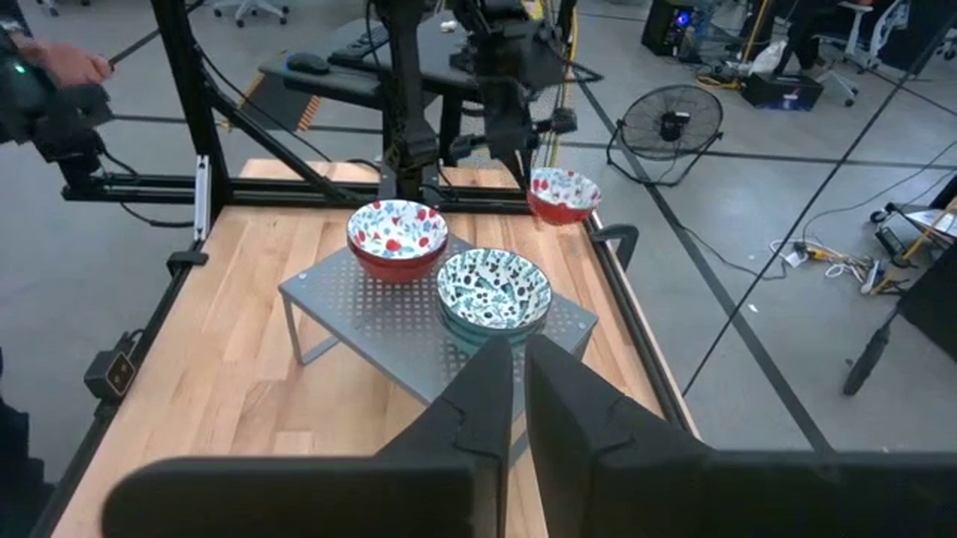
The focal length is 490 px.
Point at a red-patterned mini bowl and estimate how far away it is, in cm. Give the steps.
Pixel: (565, 202)
Opposite edges: (530, 191), (597, 205)
Apparent size = √((597 − 530)² + (205 − 191)²) = 68 px
Real size ≈ 10.0 cm
Depth = focal length × real size ÷ apparent size = 490 × 10.0 ÷ 68 = 72.1 cm
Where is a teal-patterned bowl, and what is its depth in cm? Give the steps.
Pixel: (494, 284)
Opposite edges: (438, 292), (551, 292)
Apparent size = 551 − 438 = 113 px
Real size ≈ 11.5 cm
Depth = focal length × real size ÷ apparent size = 490 × 11.5 ÷ 113 = 49.9 cm
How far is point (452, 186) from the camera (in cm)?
103.3
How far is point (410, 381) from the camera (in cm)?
49.8
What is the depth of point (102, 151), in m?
0.877
